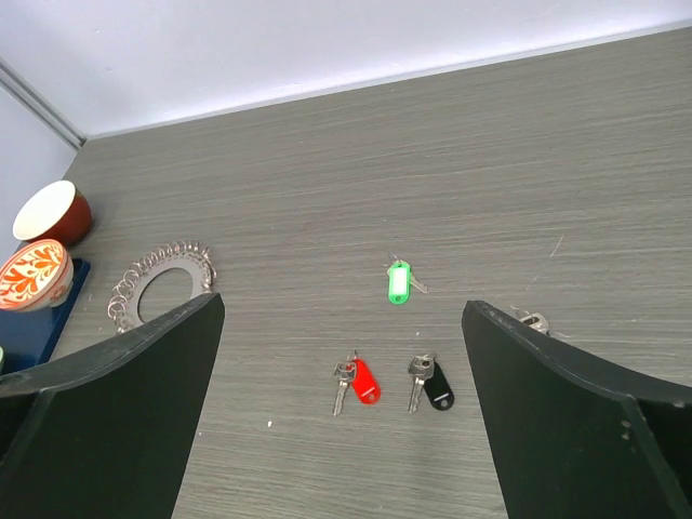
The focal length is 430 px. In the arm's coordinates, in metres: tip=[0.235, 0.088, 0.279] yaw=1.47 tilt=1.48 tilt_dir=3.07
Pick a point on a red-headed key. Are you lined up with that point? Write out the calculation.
Red-headed key: pixel (366, 388)
Spot straight below the gripper: (448, 449)
Offset right in the picture: about -0.070 m
Offset up in the picture: about 0.057 m
Picture right, in the arm's axes = (cos(yaw), sin(yaw)) = (cos(1.47), sin(1.47)) = (0.101, 0.995)
Picture up, in the arm's axes = (-sin(yaw), cos(yaw)) = (-0.995, 0.101)
Move = offset right * picture right + offset up * picture up = -0.070 * (0.101, 0.995) + 0.057 * (-0.995, 0.101) = (-0.064, -0.064) m
Goal = tip + move = (0.235, 0.088) + (-0.064, -0.064) = (0.171, 0.024) m
Distance to move = sqrt((-0.064)^2 + (-0.064)^2) = 0.091 m
Lined up (within 0.02 m)? 0.091 >= 0.02, so no
